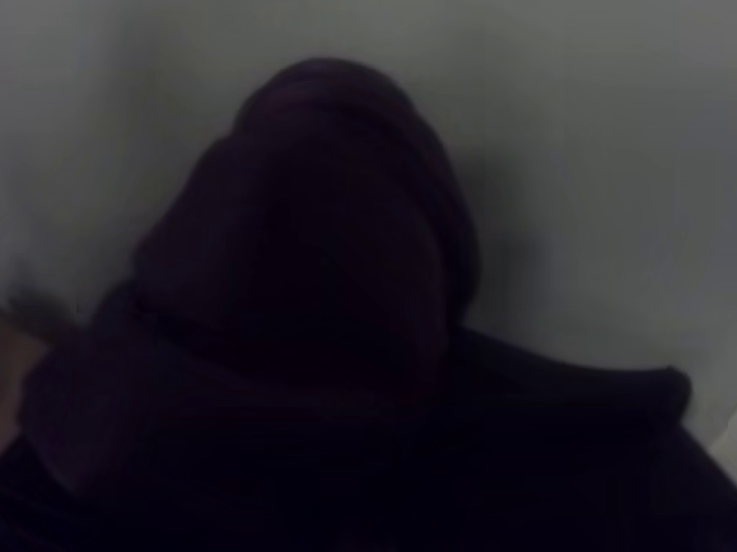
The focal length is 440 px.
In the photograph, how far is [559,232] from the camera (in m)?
0.439

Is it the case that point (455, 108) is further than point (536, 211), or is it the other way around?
point (536, 211)

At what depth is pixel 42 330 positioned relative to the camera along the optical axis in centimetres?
64.7

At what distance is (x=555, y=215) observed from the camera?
0.429m

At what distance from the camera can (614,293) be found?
18.58 inches

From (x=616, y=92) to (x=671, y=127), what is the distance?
0.248 feet

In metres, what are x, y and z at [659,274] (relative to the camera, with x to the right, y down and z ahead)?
(0.350, 0.013, 0.445)

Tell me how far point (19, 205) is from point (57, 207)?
0.131 meters

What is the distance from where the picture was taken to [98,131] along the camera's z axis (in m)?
0.474

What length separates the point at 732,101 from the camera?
30.9 cm

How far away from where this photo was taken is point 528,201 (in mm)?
425

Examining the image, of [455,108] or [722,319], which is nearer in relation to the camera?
[455,108]

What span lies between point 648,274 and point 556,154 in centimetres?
20.2

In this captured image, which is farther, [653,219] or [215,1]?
[653,219]

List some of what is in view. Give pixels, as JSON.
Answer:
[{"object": "t-shirt", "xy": [298, 249]}]

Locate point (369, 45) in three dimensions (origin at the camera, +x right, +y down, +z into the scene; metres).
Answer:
(0.002, -0.211, 0.363)

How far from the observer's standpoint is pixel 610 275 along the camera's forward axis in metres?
0.458

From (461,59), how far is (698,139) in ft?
0.883
